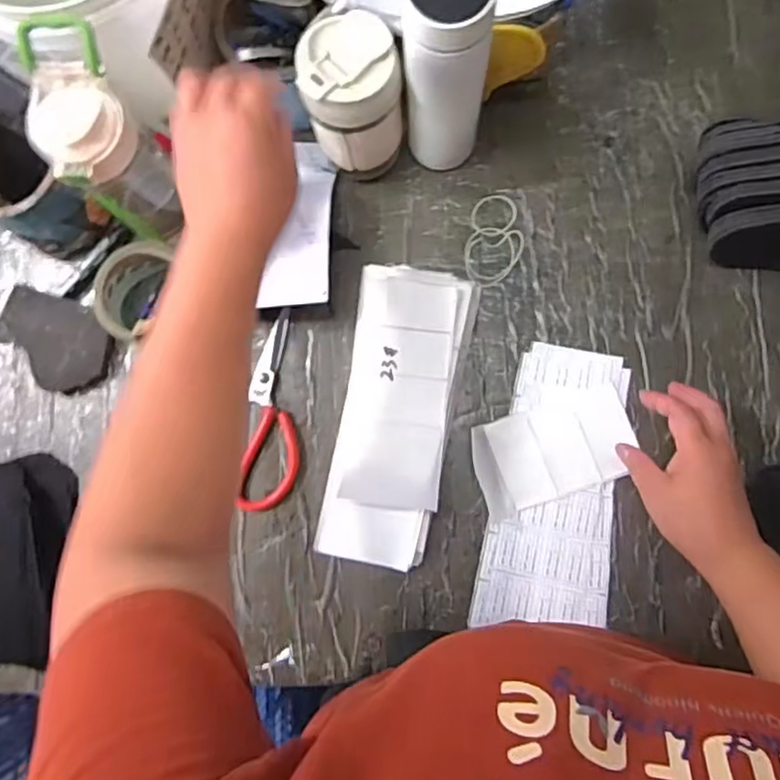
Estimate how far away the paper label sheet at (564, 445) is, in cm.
58.4
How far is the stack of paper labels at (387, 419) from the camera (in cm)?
59.3
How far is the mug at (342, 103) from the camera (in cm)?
58.1
